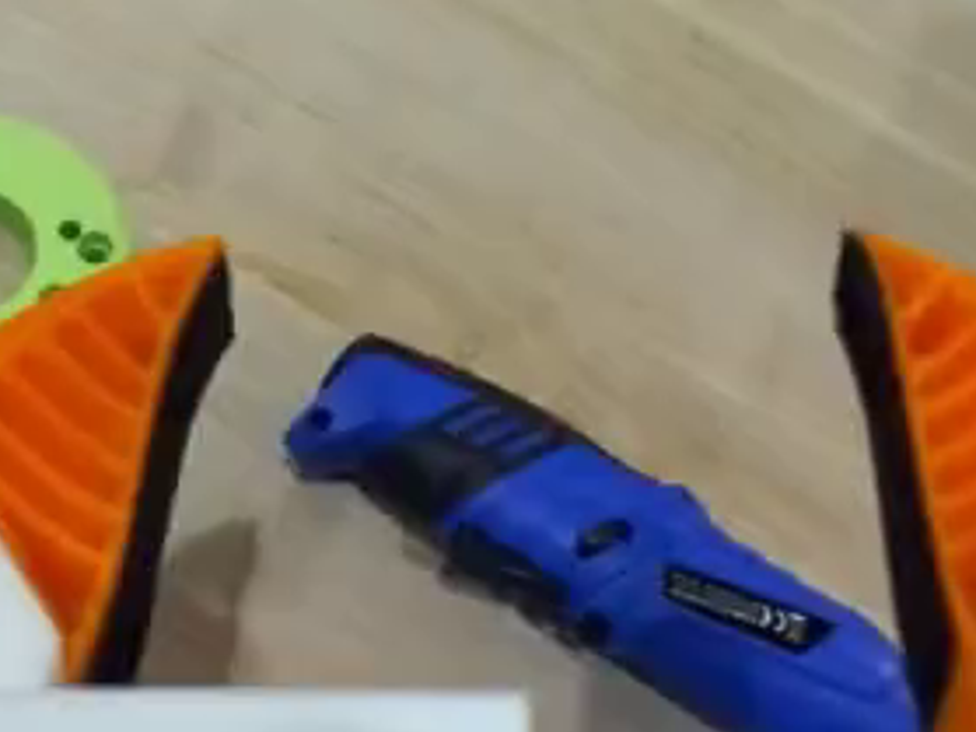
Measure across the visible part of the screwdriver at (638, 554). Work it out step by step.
Actual size ≈ 5.3 cm
Edges: (584, 650), (678, 486)
Size in pixels = √((678 - 584)² + (650 - 486)²) = 189 px
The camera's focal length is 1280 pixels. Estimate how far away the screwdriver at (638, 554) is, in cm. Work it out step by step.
Depth = focal length × actual size / size in pixels = 1280 × 5.3 / 189 = 35.9 cm
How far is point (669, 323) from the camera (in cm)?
43.4
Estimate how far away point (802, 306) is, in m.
0.454
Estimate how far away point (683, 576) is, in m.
0.347
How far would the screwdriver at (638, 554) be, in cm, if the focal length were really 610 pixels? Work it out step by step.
Depth = focal length × actual size / size in pixels = 610 × 5.3 / 189 = 17.1 cm
